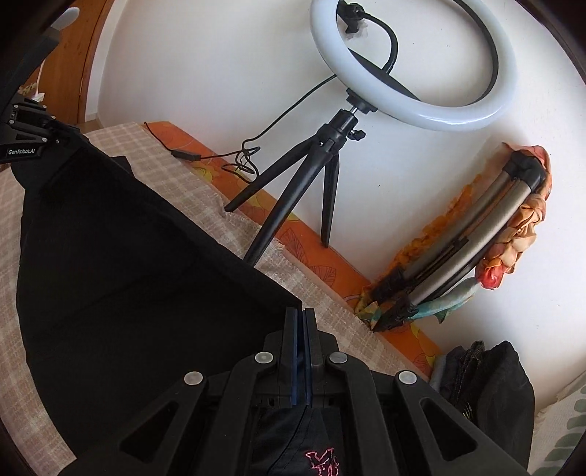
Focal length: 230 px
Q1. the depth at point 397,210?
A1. It's about 11.0 in away.

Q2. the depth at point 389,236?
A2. It's about 11.8 in away.

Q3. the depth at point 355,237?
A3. It's about 12.9 in away.

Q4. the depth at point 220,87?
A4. It's about 13.3 in away.

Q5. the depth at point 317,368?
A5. It's about 2.8 in away.

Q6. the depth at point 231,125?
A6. It's about 14.3 in away.

